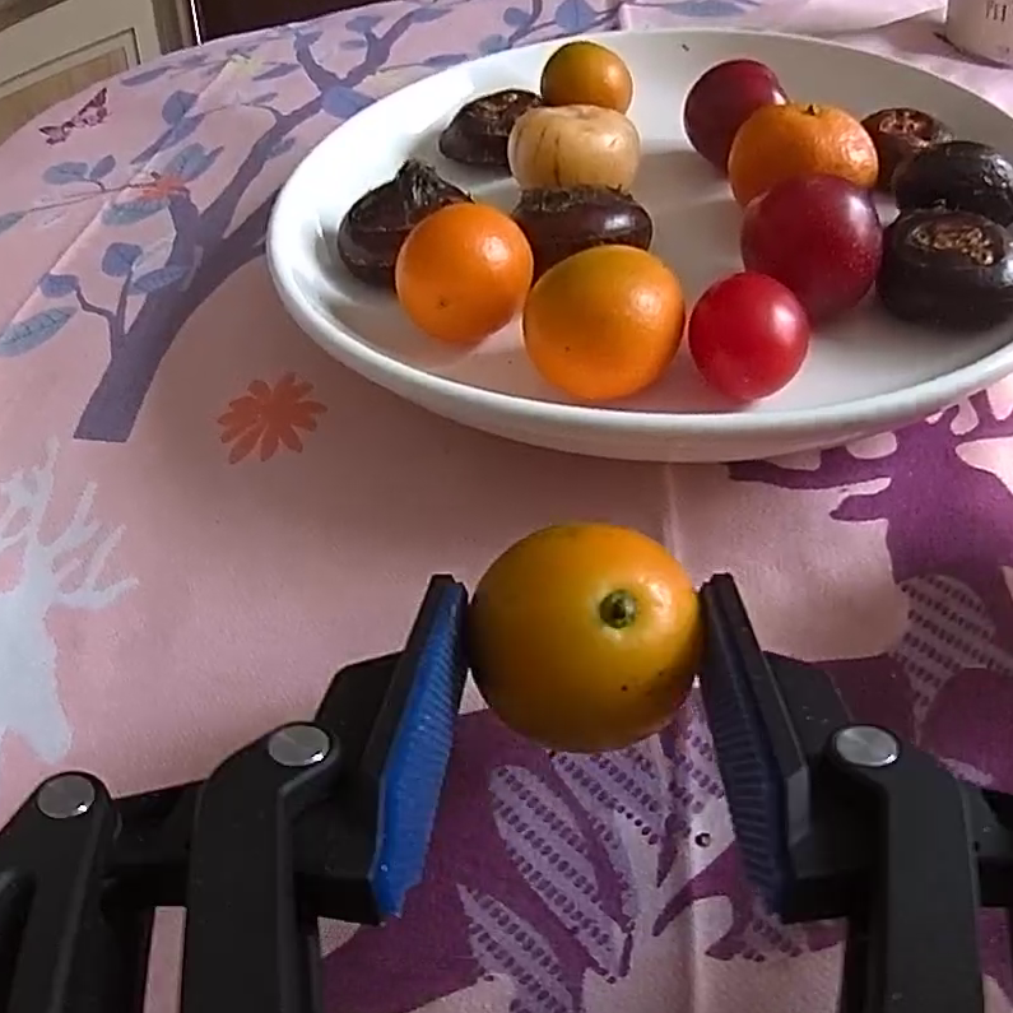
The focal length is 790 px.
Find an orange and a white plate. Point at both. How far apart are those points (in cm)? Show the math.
Orange: at (586, 627), depth ≈ 10.3 cm
White plate: at (869, 363), depth ≈ 19.4 cm
Offset in the image plane ≈ 8.5 cm
Depth offset = 19.4 − 10.3 = 9.1 cm
Distance = √(offset in the image plane² + depth offset²) = √(8.5² + 9.1²) = 12.5 cm
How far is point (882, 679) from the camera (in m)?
0.141
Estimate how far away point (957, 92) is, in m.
0.262
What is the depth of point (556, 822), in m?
0.128
